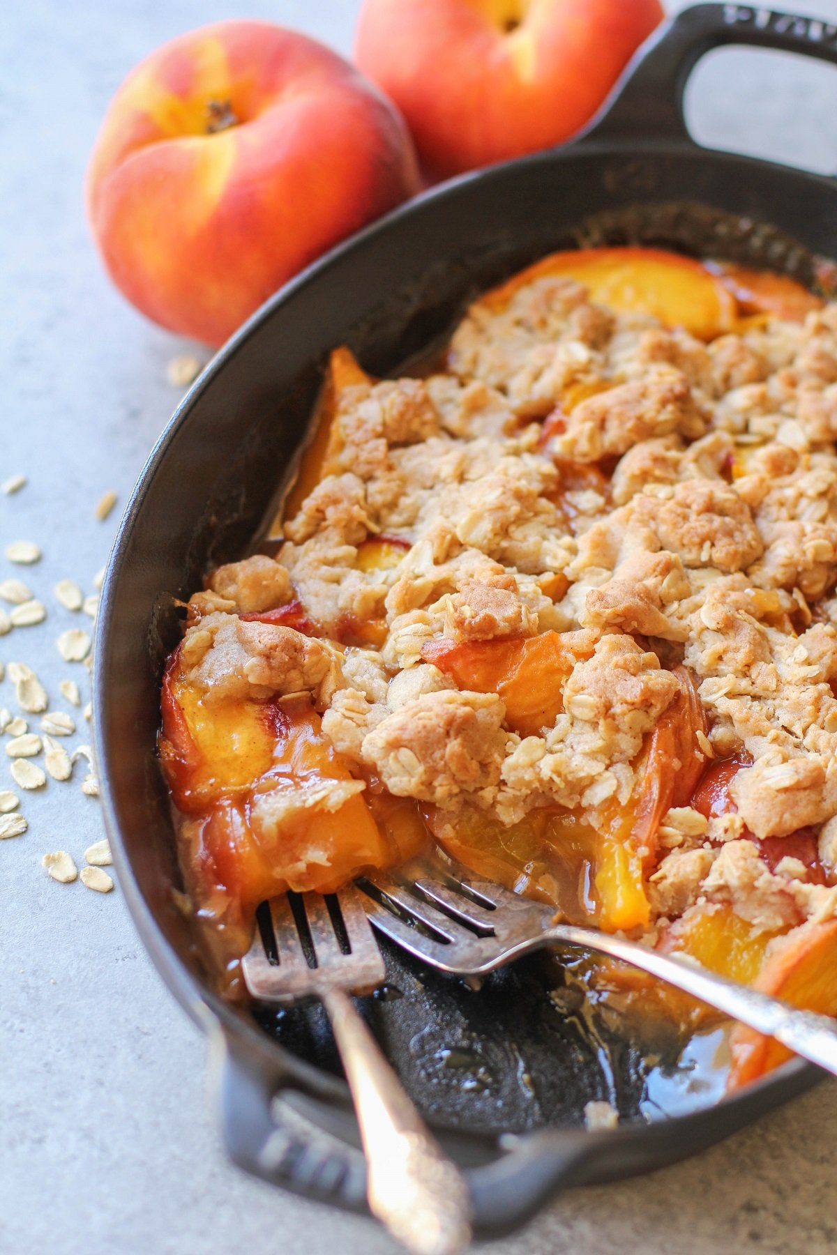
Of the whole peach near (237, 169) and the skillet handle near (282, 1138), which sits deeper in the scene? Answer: The whole peach.
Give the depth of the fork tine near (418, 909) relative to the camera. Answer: Approx. 13.4 inches.
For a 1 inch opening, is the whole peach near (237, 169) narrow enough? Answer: No.
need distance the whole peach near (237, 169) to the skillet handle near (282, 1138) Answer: Approx. 9.7 inches.
